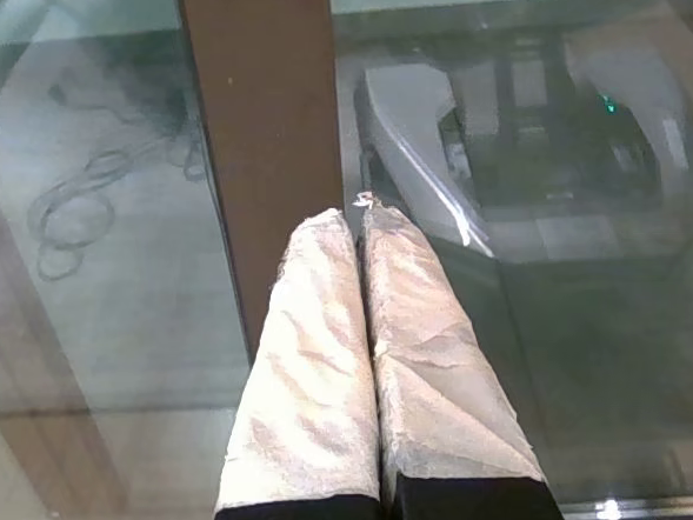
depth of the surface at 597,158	58 cm
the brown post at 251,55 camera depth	45 cm
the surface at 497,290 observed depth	68 cm
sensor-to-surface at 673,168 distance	59 cm
